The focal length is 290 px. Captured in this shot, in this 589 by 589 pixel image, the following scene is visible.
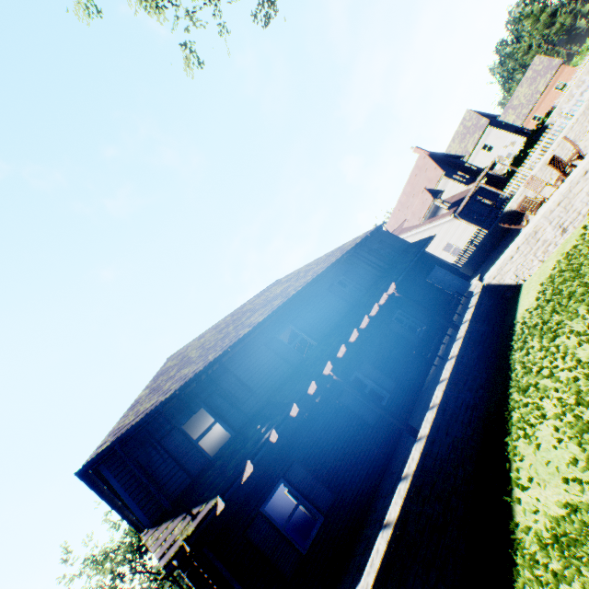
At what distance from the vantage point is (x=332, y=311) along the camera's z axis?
1447cm

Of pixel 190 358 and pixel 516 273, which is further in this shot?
pixel 190 358

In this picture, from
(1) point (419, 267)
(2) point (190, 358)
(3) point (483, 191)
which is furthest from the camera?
(3) point (483, 191)

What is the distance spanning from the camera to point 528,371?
18.2 feet

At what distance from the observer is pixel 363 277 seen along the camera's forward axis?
55.5ft

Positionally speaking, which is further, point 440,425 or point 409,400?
point 409,400

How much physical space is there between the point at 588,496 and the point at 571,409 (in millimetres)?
1189

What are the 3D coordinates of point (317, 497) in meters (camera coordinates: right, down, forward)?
(0.70, 6.02, 8.73)

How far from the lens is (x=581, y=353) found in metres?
4.52

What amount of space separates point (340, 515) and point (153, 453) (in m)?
5.81

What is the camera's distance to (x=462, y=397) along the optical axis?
6160mm

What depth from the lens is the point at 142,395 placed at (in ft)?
38.7

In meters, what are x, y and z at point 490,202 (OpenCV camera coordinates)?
(20.13, -9.48, 30.17)

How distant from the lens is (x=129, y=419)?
969 centimetres

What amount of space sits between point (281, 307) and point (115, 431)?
7491 mm

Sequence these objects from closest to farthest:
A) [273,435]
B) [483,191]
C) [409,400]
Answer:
[273,435] < [409,400] < [483,191]

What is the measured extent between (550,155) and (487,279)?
10.3 m

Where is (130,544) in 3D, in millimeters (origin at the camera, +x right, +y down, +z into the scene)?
(-22870, 34786, 41000)

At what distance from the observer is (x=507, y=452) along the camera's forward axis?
480cm

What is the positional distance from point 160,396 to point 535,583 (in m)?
10.1

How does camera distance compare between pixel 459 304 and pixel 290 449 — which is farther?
pixel 459 304

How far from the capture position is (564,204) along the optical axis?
7367mm

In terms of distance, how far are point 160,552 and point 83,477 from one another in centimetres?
310
